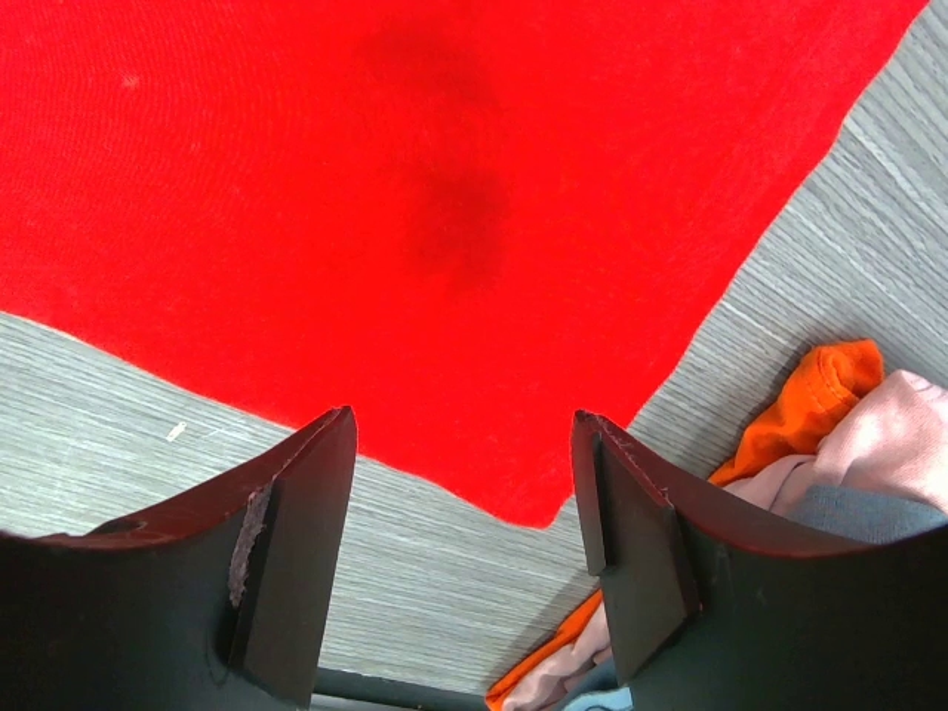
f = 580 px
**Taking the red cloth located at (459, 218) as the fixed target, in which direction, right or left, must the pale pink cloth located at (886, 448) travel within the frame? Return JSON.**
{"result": "left"}

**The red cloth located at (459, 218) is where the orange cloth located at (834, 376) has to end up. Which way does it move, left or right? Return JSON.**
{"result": "left"}

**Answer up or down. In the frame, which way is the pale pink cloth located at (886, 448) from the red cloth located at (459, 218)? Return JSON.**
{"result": "down"}

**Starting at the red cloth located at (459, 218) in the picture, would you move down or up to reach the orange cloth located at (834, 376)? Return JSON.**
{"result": "down"}

